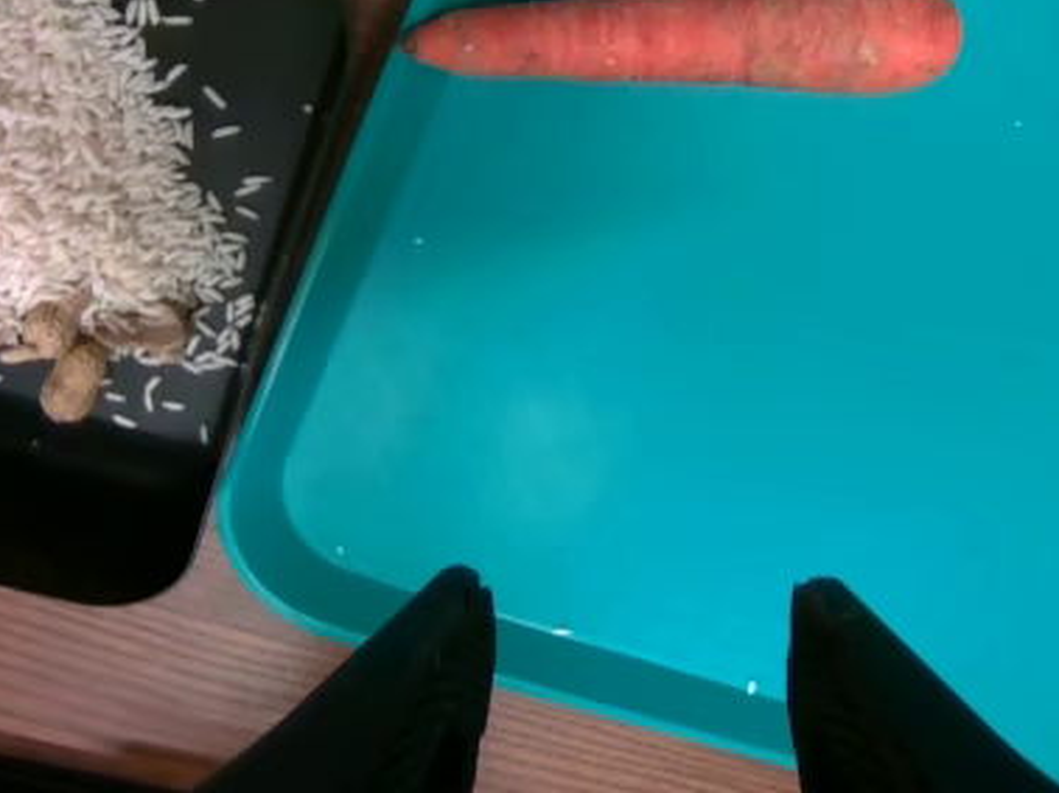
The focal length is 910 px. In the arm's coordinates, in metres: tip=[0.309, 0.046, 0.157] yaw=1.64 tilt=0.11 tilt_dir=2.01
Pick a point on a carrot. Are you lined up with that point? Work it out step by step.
Carrot: pixel (825, 32)
Going straight down, the gripper lands at: (578, 174)
Error right in the picture ≈ 0.055 m
Error up in the picture ≈ 0.040 m
Picture right, in the arm's axes = (cos(yaw), sin(yaw)) = (cos(1.64), sin(1.64)) = (-0.069, 0.998)
Picture up, in the arm's axes = (-sin(yaw), cos(yaw)) = (-0.998, -0.069)
Move = error right × picture right + error up × picture up = 0.055 × (-0.069, 0.998) + 0.040 × (-0.998, -0.069) = (-0.044, 0.052) m
New position = tip + move = (0.309, 0.046) + (-0.044, 0.052) = (0.265, 0.098) m
Length of the move = √((-0.044)² + 0.052²) = 0.068 m
Lined up (within 0.02 m)? 0.068 ≥ 0.02, so no
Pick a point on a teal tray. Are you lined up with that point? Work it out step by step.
Teal tray: pixel (1043, 343)
Going straight down, the gripper lands at: (578, 174)
Error right in the picture ≈ 0.141 m
Error up in the picture ≈ -0.056 m
Picture right, in the arm's axes = (cos(yaw), sin(yaw)) = (cos(1.64), sin(1.64)) = (-0.069, 0.998)
Picture up, in the arm's axes = (-sin(yaw), cos(yaw)) = (-0.998, -0.069)
Move = error right × picture right + error up × picture up = 0.141 × (-0.069, 0.998) + (-0.056) × (-0.998, -0.069) = (0.046, 0.145) m
New position = tip + move = (0.309, 0.046) + (0.046, 0.145) = (0.355, 0.191) m
Length of the move = √(0.046² + 0.145²) = 0.152 m
Lined up (within 0.02 m)? 0.152 ≥ 0.02, so no
